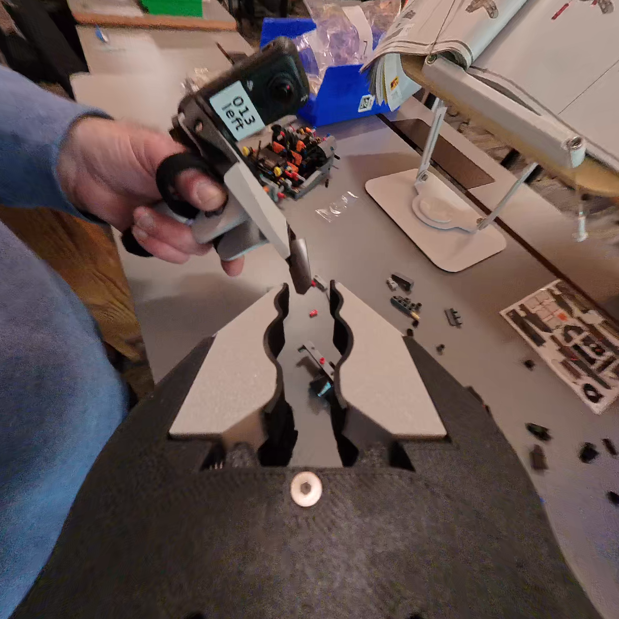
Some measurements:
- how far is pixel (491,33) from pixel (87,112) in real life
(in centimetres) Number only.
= 40.1
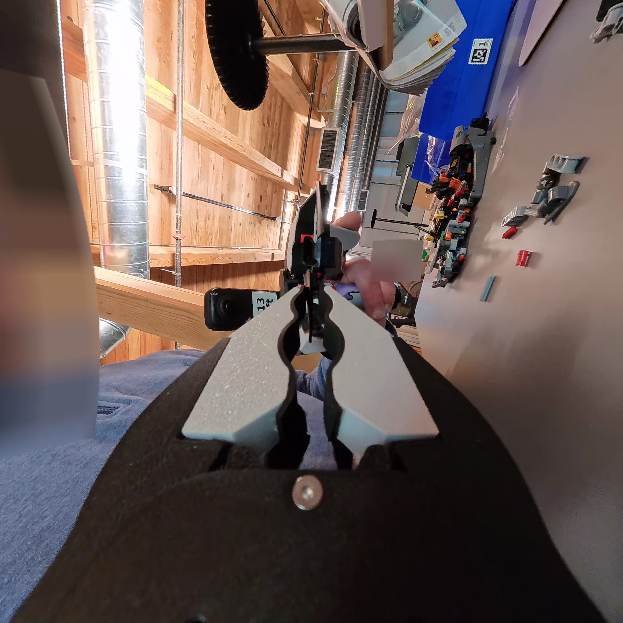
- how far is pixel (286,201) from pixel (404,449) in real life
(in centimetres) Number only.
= 530.7
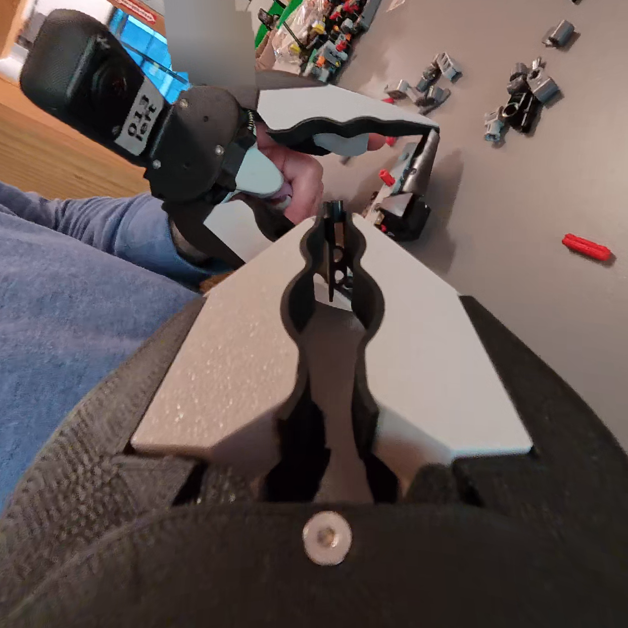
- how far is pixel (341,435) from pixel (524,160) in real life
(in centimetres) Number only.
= 15.2
